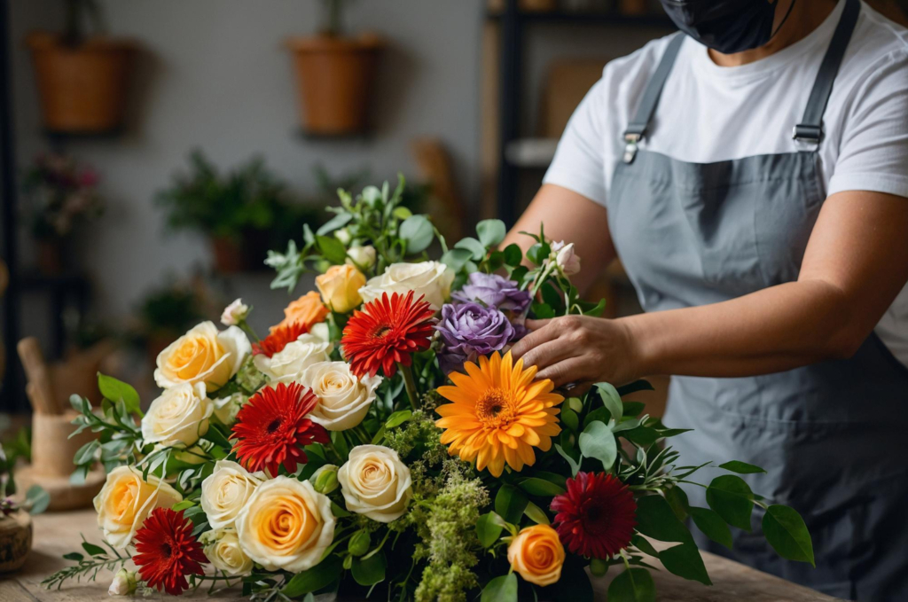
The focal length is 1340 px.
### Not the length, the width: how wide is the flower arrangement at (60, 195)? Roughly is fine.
0.2 m

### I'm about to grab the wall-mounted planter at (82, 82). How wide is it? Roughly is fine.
0.3 m

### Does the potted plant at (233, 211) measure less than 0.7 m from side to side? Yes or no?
yes

